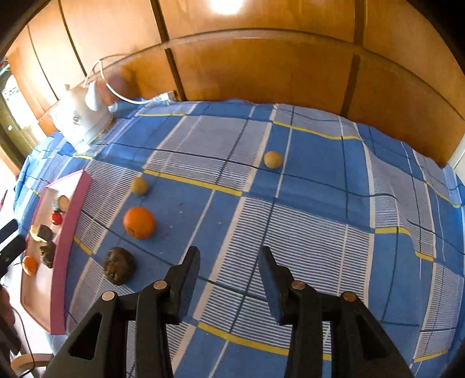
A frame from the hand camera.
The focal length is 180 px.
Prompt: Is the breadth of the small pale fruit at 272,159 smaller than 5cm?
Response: Yes

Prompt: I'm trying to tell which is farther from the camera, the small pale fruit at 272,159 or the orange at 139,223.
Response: The small pale fruit

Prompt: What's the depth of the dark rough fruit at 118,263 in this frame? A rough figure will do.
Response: 17cm

